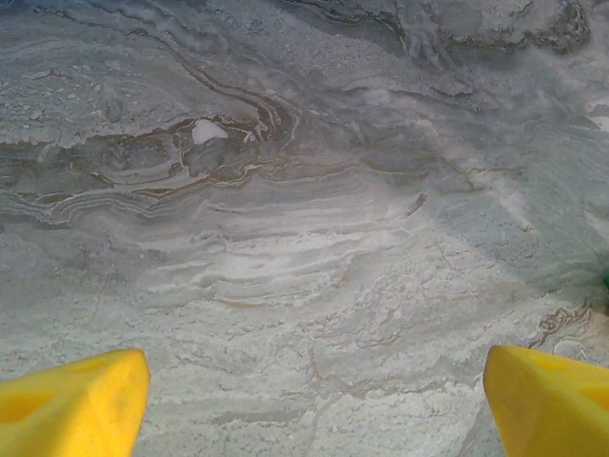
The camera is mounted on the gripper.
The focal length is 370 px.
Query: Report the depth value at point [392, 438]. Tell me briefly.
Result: From the viewpoint of this photo, point [392, 438] is 198 millimetres away.
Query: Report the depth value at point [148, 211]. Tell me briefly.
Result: From the viewpoint of this photo, point [148, 211] is 211 millimetres away.
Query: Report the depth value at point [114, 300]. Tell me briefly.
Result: From the viewpoint of this photo, point [114, 300] is 190 millimetres away.
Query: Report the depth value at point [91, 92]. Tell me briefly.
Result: From the viewpoint of this photo, point [91, 92] is 230 millimetres away.
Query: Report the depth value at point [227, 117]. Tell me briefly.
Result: From the viewpoint of this photo, point [227, 117] is 248 millimetres away.
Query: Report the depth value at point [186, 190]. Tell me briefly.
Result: From the viewpoint of this photo, point [186, 190] is 222 millimetres away.
